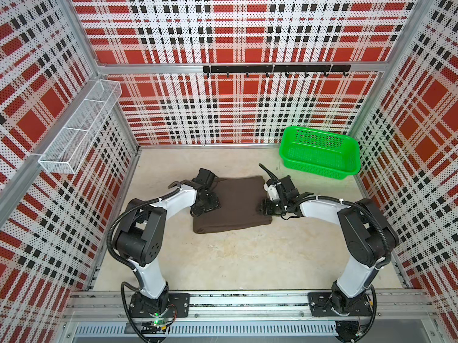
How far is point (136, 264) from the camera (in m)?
0.525
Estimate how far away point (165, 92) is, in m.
1.036
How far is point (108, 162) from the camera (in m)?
1.035
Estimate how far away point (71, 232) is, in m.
0.783
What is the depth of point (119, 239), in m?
0.499
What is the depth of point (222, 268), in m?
0.832
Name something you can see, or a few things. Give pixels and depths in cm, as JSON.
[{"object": "white wire mesh shelf", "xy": [66, 153], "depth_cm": 70.2}, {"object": "green plastic basket", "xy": [330, 154], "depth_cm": 119.5}, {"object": "black hook rail", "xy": [247, 69], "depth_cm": 90.7}]
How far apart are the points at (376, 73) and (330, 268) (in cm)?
83.6
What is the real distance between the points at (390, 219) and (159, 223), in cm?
95.1
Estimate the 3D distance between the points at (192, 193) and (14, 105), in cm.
52.4
